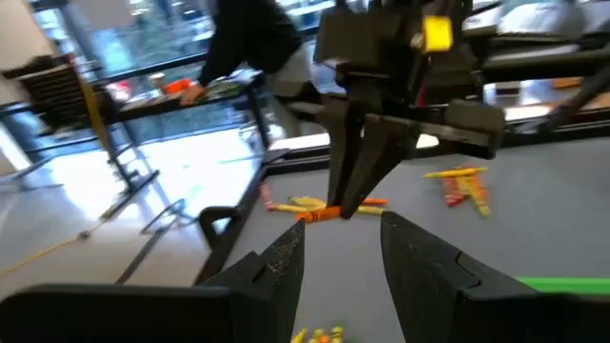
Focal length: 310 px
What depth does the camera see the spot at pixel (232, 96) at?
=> ~179 centimeters
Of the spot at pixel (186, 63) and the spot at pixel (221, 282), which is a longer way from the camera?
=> the spot at pixel (186, 63)
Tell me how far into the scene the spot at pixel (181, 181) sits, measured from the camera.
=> ~272 centimeters
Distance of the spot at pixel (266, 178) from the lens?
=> ~62 centimeters
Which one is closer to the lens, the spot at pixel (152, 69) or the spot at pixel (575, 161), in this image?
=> the spot at pixel (575, 161)
